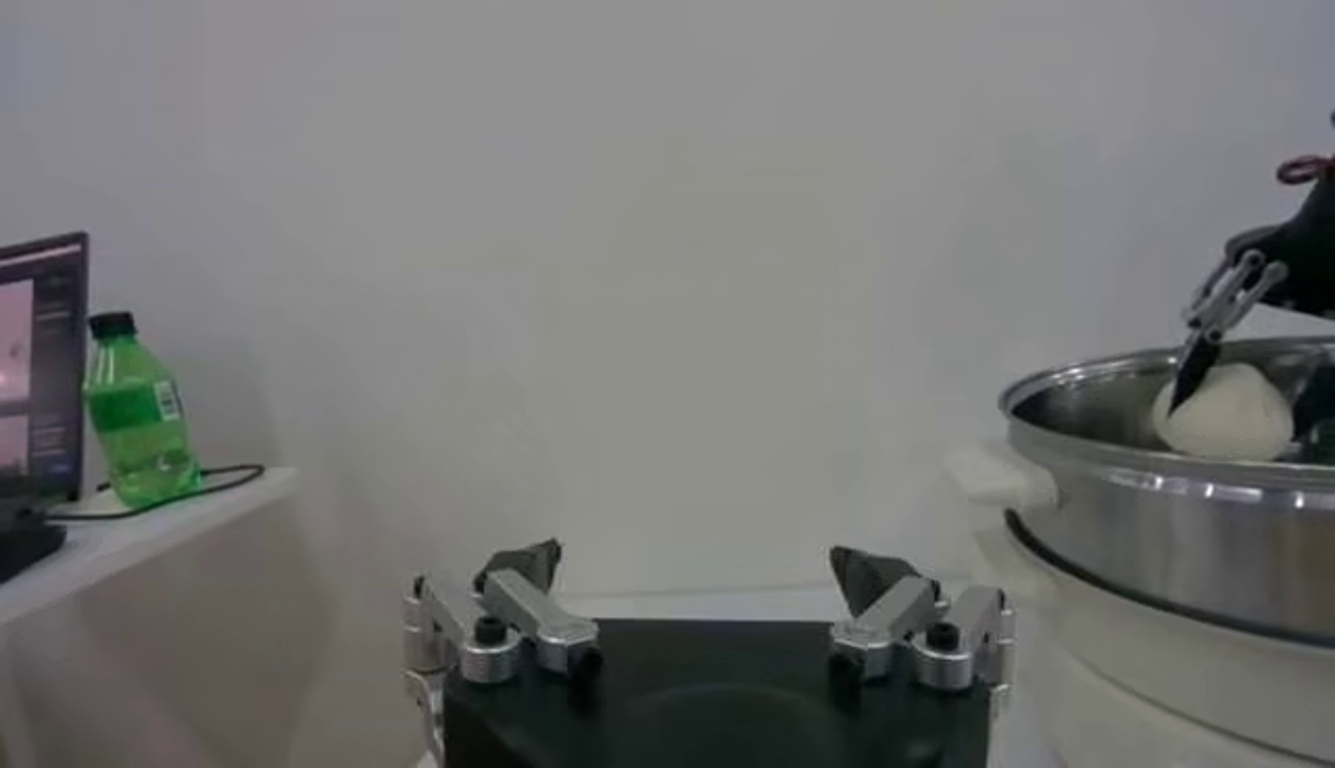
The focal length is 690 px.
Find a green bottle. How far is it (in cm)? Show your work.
Position in the image: (138, 412)
Edge pixels: (102, 313), (162, 502)
Apparent size = √((162 − 102)² + (502 − 313)²) = 198 px
True size ≈ 17.4 cm
Depth = focal length × true size / apparent size = 690 × 17.4 / 198 = 60.6 cm
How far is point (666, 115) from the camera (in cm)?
63.5
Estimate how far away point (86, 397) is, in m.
0.601
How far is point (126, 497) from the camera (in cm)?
60.5
